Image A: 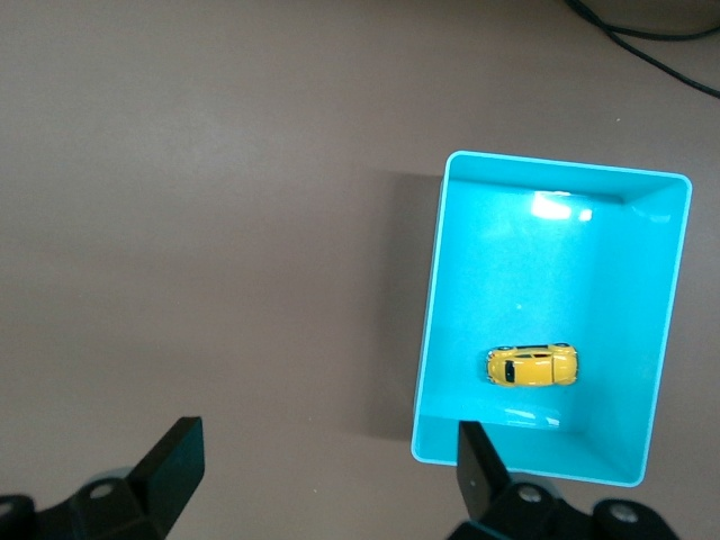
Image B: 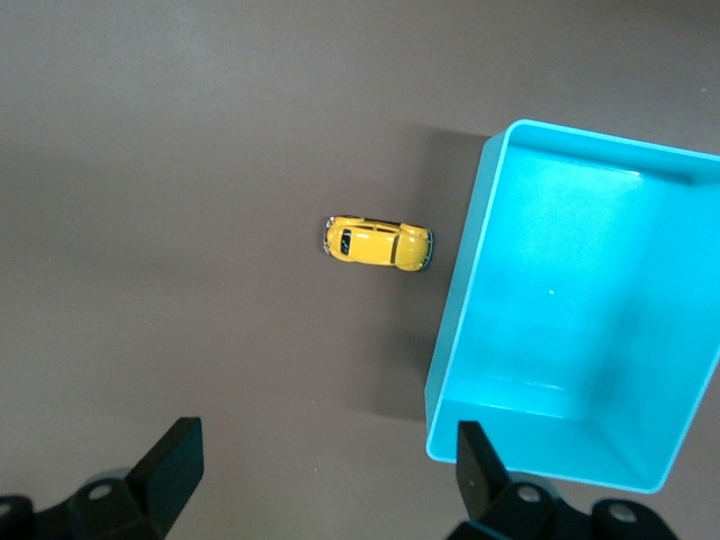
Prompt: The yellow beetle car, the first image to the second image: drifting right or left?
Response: left

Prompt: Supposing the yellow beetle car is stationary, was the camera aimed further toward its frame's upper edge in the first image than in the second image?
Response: yes

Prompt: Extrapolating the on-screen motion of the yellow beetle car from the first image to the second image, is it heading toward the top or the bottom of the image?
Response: the top

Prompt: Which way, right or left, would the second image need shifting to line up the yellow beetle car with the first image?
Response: right

